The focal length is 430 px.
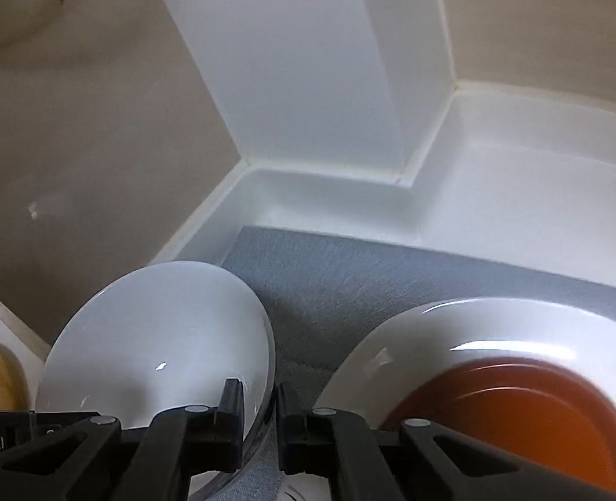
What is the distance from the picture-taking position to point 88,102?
23.7 centimetres

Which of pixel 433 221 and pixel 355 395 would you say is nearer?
pixel 355 395

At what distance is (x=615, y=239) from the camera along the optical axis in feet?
0.865

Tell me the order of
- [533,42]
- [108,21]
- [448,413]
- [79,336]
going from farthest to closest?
1. [533,42]
2. [108,21]
3. [448,413]
4. [79,336]

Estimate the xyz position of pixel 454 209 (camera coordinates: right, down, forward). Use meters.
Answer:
(0.117, -0.034, 0.331)

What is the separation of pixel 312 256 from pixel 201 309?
0.147m

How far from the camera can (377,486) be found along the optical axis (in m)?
0.063

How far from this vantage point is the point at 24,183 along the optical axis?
21.3 cm

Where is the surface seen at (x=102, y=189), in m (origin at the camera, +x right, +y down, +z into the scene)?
(-0.133, -0.042, 0.260)

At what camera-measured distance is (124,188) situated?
0.275m

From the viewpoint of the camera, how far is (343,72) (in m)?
0.257

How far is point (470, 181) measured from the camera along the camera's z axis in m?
0.347

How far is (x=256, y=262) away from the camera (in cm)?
33.3

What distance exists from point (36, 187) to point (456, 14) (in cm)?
34.2

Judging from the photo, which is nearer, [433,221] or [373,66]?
[373,66]

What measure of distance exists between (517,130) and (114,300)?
349mm

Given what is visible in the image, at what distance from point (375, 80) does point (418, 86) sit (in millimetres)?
57

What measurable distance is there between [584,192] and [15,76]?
40.9 cm

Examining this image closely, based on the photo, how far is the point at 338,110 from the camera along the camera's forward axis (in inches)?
11.11

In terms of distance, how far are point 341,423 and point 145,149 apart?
0.250 m

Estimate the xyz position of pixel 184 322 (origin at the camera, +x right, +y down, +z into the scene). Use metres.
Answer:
(-0.056, 0.032, 0.189)

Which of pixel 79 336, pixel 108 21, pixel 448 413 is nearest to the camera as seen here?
pixel 79 336

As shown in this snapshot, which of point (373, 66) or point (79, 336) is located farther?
point (373, 66)
